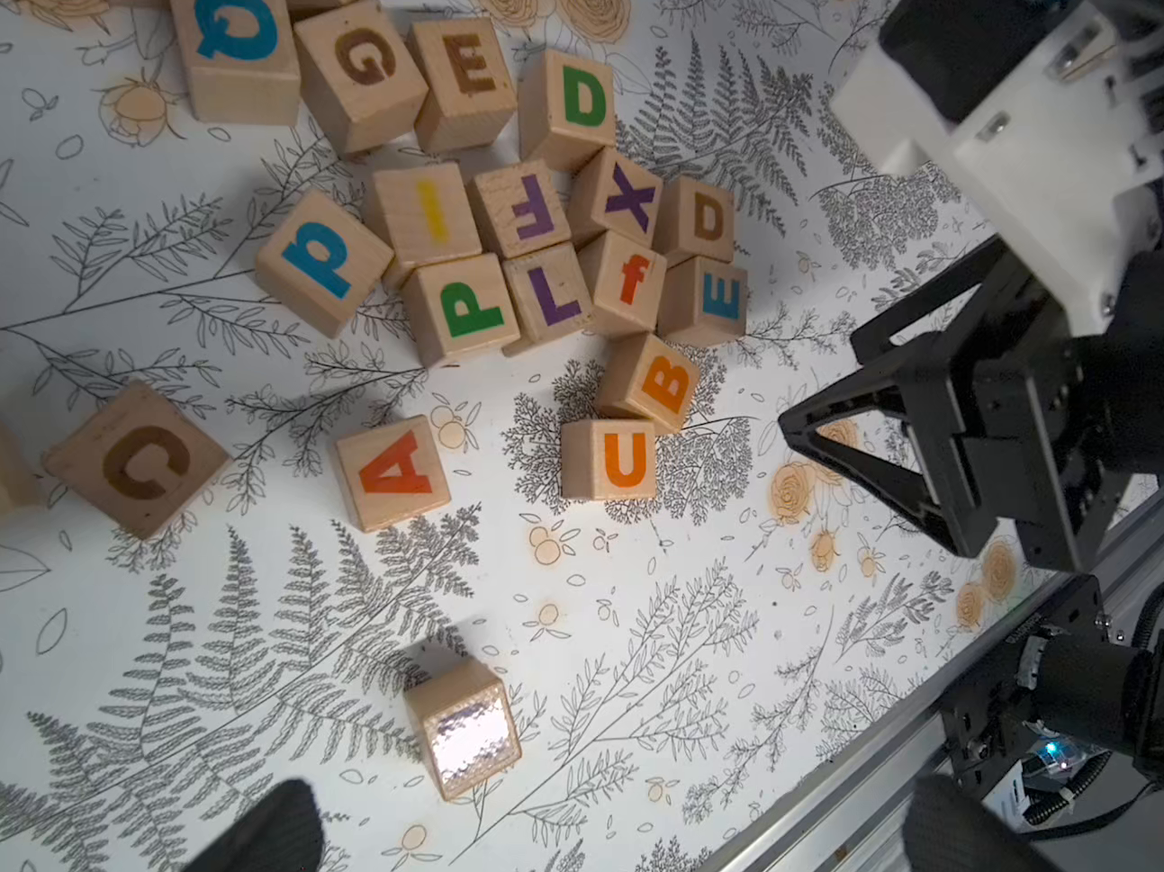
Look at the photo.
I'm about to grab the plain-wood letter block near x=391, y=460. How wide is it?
1.2 in.
